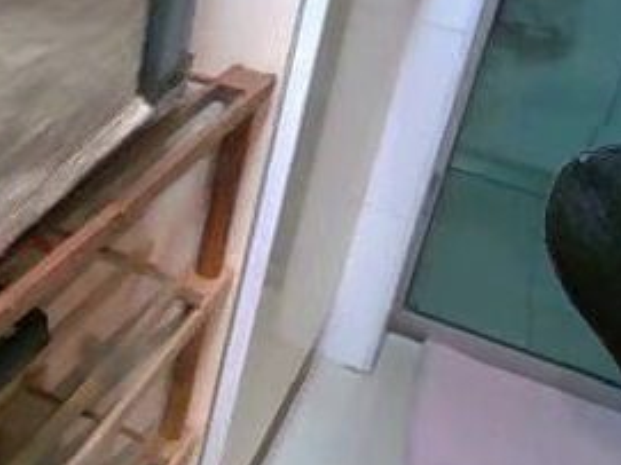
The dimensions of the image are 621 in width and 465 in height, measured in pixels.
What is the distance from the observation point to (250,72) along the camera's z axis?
693mm

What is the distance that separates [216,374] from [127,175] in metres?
0.334

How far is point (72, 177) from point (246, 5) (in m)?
0.310

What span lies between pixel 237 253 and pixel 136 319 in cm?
10.4

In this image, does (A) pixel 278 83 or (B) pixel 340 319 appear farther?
(B) pixel 340 319

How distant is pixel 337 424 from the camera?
4.000 feet

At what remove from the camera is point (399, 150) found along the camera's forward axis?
1179mm

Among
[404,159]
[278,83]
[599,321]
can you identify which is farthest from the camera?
[404,159]

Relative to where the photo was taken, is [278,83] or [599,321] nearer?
[599,321]

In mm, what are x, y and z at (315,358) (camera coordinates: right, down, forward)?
(3, 172, 1317)

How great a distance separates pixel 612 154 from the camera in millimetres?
94

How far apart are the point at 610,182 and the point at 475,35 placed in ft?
3.563

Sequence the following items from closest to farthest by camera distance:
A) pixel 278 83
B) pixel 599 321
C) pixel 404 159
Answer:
pixel 599 321 < pixel 278 83 < pixel 404 159

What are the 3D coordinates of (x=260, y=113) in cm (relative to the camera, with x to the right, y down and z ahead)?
(-3.9, -9.2, 70.5)

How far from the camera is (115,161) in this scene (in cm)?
51.3

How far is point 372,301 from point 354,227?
120 millimetres

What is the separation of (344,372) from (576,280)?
1228 millimetres

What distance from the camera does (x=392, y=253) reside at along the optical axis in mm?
1241

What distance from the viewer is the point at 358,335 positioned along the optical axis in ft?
4.262

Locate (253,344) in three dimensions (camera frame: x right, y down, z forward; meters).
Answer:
(-0.053, 0.099, 0.835)

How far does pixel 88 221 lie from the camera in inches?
18.05

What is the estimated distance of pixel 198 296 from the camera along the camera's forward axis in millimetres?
752
